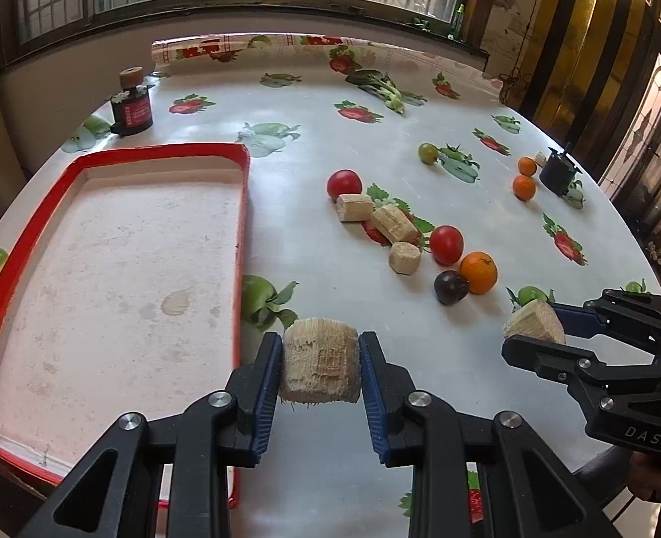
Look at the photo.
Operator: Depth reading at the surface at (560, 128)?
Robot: Somewhere near 1.072 m.
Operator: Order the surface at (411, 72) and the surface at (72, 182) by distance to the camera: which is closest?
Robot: That's the surface at (72, 182).
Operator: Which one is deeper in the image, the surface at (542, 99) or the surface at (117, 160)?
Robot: My answer is the surface at (542, 99).
